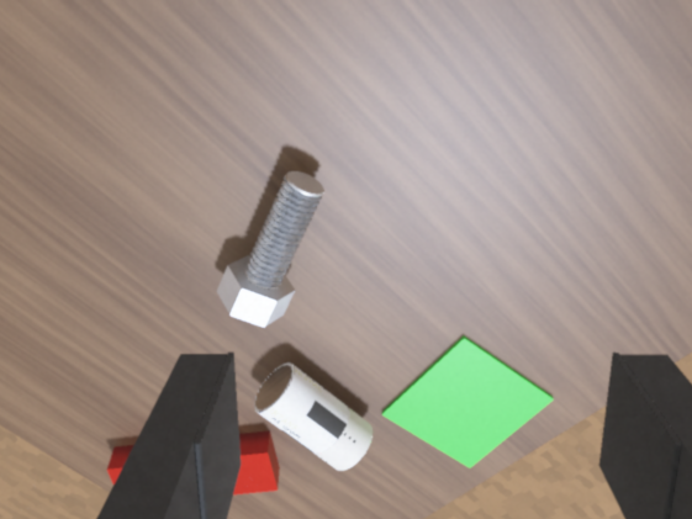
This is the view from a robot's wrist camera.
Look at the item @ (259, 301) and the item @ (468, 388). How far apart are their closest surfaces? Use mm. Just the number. 73
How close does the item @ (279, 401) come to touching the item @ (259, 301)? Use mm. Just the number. 29
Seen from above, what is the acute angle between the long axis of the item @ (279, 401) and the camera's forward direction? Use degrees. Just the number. 45
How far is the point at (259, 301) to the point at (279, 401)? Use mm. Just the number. 51
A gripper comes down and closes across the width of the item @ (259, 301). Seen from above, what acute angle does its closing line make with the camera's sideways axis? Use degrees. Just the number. 24
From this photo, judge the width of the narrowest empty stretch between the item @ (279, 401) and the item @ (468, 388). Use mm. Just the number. 7
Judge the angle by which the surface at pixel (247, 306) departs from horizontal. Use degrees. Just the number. 0
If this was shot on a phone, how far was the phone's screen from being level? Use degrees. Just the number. 31
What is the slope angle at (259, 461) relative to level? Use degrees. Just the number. 0
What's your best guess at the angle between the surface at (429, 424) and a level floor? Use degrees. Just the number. 0
